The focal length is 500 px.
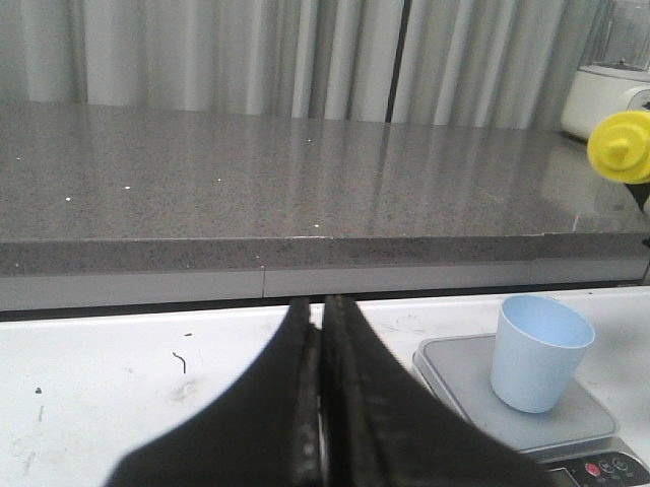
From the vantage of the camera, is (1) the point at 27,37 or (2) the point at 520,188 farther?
(1) the point at 27,37

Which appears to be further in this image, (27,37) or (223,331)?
(27,37)

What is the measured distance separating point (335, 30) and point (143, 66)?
17.21 inches

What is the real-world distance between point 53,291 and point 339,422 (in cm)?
55.0

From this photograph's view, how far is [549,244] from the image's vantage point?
0.68 metres

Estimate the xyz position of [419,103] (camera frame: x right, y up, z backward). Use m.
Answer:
(0.241, 0.299, -1.275)

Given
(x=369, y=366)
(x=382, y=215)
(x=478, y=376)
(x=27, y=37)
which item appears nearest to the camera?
(x=369, y=366)

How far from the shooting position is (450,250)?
25.41 inches

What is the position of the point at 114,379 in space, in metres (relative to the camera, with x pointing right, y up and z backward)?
(-0.201, -0.151, -0.476)

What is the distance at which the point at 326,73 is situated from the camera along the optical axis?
3.920 ft

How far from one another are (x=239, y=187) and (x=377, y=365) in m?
0.65

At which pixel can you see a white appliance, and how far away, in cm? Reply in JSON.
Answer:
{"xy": [609, 91], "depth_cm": 115.1}

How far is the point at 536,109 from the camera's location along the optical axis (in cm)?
135.8

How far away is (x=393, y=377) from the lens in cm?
8.2

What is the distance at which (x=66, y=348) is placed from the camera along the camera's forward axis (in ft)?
1.68

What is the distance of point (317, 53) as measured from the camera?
1172 mm

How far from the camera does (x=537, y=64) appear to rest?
1298mm

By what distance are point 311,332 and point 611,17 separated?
1462 mm
